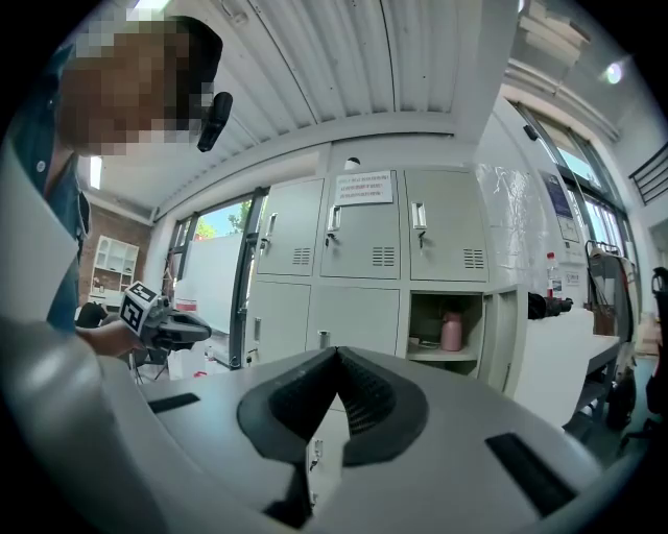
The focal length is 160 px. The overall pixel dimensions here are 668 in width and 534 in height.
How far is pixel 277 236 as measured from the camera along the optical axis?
0.641m

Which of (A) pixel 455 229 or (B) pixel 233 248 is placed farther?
(B) pixel 233 248

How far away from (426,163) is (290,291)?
135.8 cm

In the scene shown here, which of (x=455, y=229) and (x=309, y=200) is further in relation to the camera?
(x=309, y=200)

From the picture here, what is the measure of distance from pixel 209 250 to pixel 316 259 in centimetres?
229.6

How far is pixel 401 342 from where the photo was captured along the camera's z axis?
1.401ft

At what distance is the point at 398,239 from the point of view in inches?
19.53

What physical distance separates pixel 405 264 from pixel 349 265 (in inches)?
7.20

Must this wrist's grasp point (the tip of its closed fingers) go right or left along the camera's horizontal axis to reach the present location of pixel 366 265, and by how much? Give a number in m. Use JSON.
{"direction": "right", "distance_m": 0.107}

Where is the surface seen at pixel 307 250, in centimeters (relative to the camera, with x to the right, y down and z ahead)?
(-10.9, -6.0, 58.2)

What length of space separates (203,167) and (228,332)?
2.386 m

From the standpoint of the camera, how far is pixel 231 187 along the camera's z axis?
1764mm

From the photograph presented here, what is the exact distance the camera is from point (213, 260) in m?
1.879

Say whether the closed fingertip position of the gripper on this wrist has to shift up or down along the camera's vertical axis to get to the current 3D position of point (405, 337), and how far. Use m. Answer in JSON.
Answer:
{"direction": "down", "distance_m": 0.159}

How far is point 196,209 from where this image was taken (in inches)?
87.06

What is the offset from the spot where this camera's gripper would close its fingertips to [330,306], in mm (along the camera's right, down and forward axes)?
(-13, 78, 407)

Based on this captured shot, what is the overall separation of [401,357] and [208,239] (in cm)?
279.8

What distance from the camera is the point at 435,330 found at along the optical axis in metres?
0.577

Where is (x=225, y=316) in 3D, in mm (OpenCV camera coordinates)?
(-1332, 601, 1626)

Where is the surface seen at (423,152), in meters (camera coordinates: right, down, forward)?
(0.726, -0.956, 1.048)

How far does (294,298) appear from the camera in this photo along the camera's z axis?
1.825 ft

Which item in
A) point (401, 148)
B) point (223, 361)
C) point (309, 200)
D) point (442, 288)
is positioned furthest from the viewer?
point (223, 361)

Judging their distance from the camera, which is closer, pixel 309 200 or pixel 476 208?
pixel 476 208

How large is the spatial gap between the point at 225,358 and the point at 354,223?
212.2 cm

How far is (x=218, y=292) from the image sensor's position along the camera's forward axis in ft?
5.677

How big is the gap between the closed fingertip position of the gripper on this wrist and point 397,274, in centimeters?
41.8

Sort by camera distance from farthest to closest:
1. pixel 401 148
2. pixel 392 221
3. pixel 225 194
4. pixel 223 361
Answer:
pixel 225 194 > pixel 223 361 > pixel 401 148 > pixel 392 221
